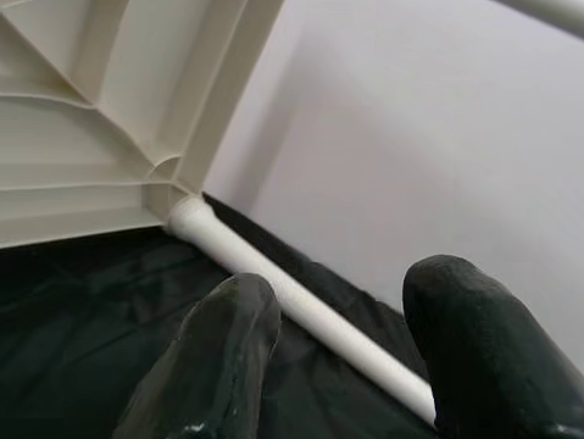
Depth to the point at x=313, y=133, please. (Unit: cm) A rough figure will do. Around 57 cm.
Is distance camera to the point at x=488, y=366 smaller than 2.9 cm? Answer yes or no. no
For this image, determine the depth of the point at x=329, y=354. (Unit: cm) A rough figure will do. Its depth is about 46 cm.
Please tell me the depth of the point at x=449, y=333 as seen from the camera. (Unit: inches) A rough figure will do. Looks like 3 in.
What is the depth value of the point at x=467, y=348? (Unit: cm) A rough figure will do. Roughly 7 cm from the viewpoint.
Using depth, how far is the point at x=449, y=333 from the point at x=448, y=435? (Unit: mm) That's roughly 15 mm.
